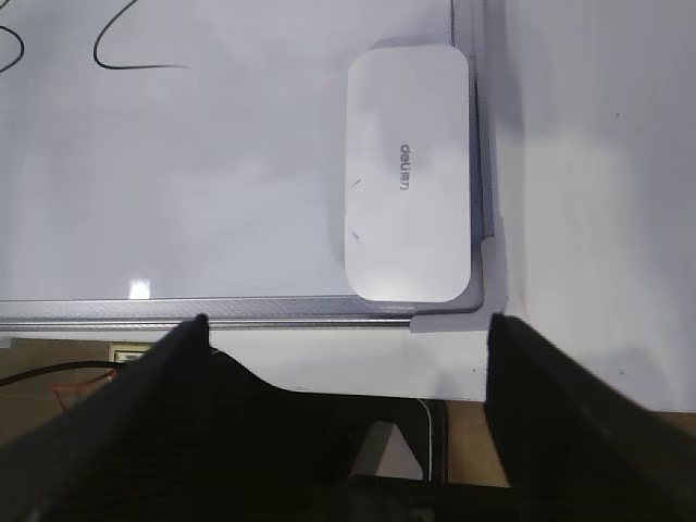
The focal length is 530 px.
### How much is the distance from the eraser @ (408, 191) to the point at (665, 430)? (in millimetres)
approximately 198 mm

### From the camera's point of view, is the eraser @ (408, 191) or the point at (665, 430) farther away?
the eraser @ (408, 191)

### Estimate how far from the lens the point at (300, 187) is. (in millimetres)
approximately 315 mm

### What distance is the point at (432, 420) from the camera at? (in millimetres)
approximately 304 mm

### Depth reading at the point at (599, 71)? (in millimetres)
approximately 295 mm

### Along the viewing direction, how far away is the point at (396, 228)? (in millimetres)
approximately 266 mm

